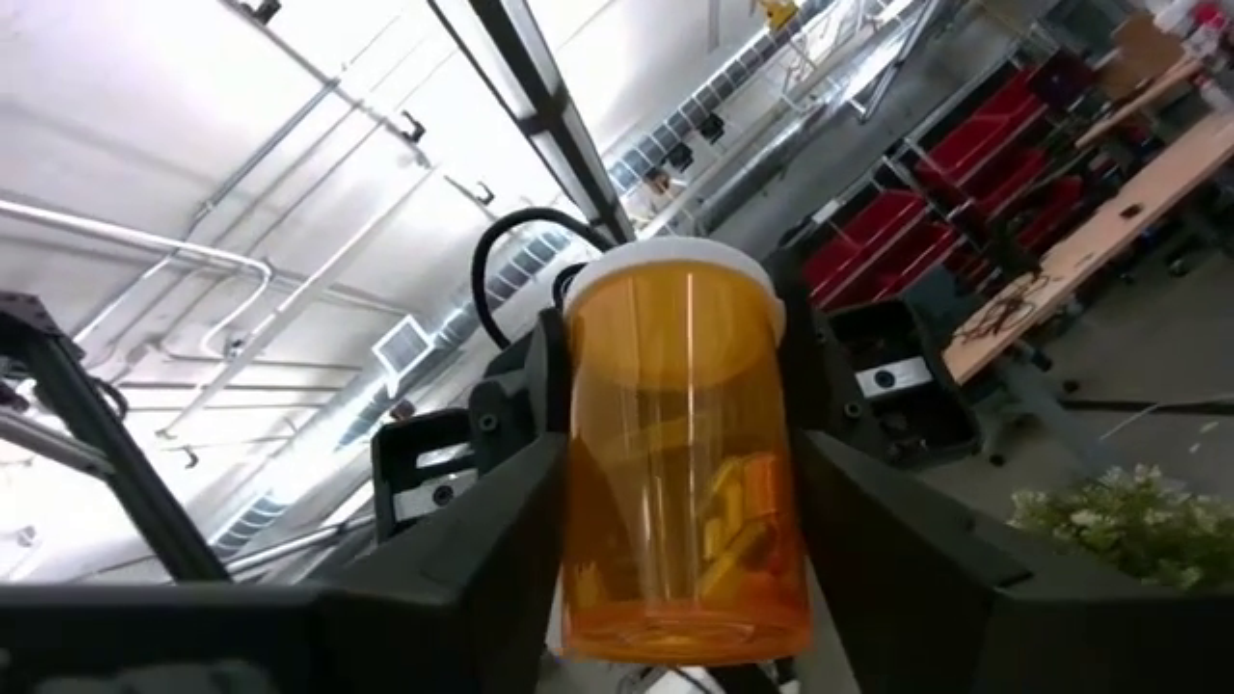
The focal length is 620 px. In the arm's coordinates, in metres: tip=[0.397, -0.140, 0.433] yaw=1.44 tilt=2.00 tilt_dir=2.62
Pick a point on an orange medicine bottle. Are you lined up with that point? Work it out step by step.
Orange medicine bottle: at (679, 473)
Spot straight below the gripper: (679, 456)
Gap right in the image ≈ -0.003 m
Gap up in the image ≈ -0.014 m
Image right, in the arm's axes = (cos(yaw), sin(yaw)) = (cos(1.44), sin(1.44)) = (0.130, 0.991)
Image up, in the arm's axes = (-sin(yaw), cos(yaw)) = (-0.991, 0.130)
Move = gap right × image right + gap up × image up = -0.003 × (0.130, 0.991) + (-0.014) × (-0.991, 0.130) = (0.013, -0.005) m
Target = tip + move = (0.397, -0.140) + (0.013, -0.005) = (0.410, -0.145) m
Length of the move = √(0.013² + (-0.005)²) = 0.014 m
Lined up (within 0.02 m)? 0.014 < 0.02, so yes
